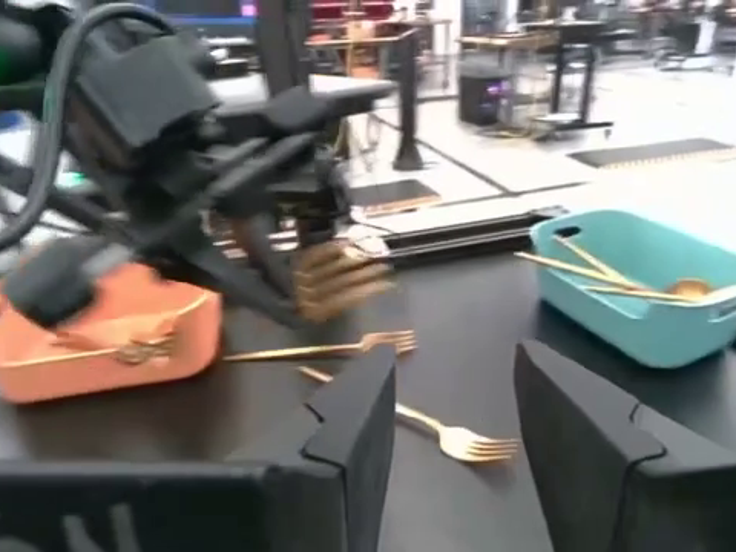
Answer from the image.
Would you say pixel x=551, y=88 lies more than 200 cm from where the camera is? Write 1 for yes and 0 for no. 1
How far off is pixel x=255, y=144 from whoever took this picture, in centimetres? 29 cm
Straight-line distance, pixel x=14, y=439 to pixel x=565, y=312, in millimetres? 517 mm
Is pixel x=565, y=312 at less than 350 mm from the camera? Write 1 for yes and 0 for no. 0
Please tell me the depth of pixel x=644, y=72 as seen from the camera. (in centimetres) 518 cm
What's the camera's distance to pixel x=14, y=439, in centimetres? 42 cm
